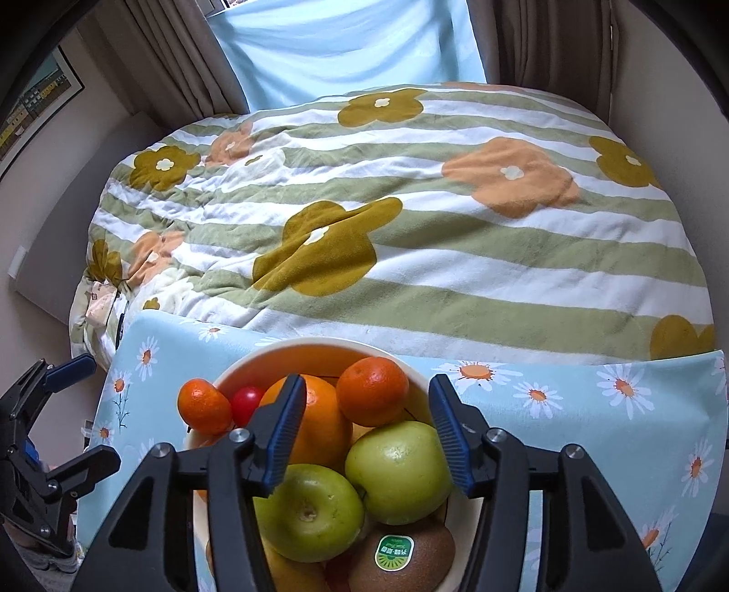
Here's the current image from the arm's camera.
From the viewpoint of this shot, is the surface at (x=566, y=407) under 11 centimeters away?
No.
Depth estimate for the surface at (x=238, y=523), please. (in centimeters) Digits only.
4.4
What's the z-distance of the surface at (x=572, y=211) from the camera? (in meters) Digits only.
0.392
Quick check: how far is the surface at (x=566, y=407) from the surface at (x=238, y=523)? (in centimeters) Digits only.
19.1
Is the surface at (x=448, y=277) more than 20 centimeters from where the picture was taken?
Yes.
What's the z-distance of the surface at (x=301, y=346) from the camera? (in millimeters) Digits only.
169
